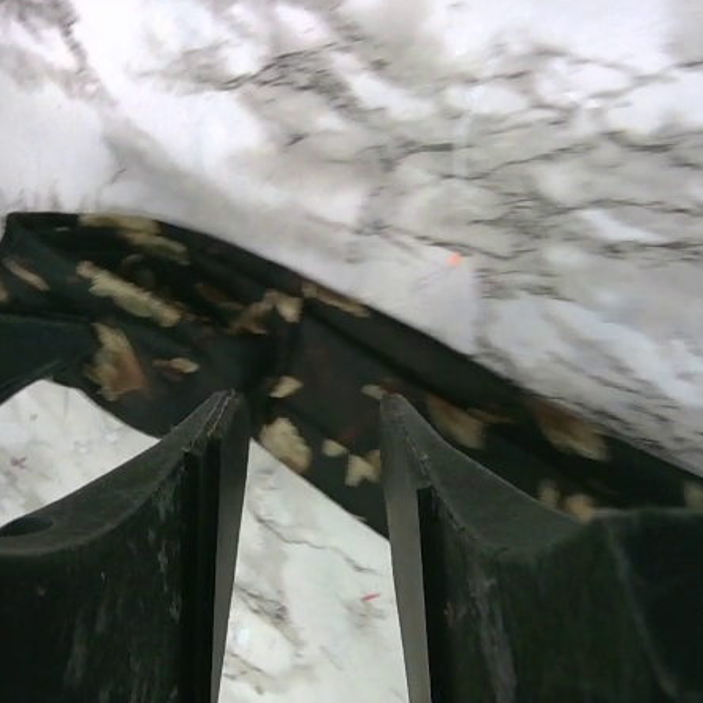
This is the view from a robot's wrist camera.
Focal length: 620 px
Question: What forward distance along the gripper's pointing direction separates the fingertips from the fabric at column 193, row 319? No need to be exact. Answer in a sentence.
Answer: It's 5cm.

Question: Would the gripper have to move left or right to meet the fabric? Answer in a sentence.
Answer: For the fabric, it's left.

